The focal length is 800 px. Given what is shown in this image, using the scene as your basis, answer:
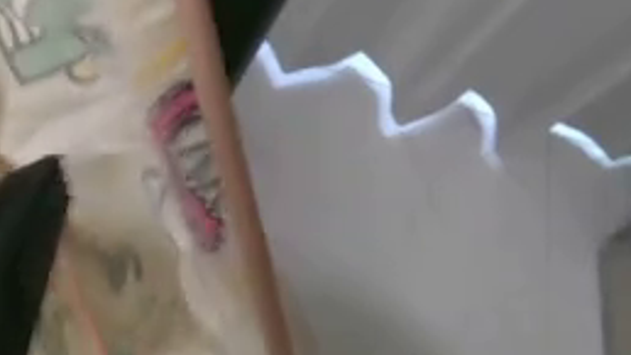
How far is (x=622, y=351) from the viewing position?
4.196ft

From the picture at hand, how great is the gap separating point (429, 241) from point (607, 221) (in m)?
0.365

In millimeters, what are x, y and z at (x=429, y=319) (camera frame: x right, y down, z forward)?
(171, 217, 1206)

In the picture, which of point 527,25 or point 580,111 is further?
point 580,111

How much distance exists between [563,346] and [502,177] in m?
0.291

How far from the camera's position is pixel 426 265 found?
4.029 feet

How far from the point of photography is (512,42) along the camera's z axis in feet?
3.605

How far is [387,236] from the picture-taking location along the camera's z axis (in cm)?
121.9

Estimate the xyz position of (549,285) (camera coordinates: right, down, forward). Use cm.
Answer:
(38.2, 17.8, 130.5)

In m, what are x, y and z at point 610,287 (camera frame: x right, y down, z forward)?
(0.494, 0.186, 1.336)

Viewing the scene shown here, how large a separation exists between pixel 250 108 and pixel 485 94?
0.367 meters

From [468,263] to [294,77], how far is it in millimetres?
400

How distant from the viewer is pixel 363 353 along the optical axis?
45.26 inches

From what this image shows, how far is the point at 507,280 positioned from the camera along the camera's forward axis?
50.18 inches

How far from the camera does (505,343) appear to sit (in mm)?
1236

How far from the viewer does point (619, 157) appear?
1421 mm

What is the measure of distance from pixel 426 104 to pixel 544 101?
0.582ft

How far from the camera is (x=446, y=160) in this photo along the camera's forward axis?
1300 mm

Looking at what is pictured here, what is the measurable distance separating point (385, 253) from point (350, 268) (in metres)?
0.062
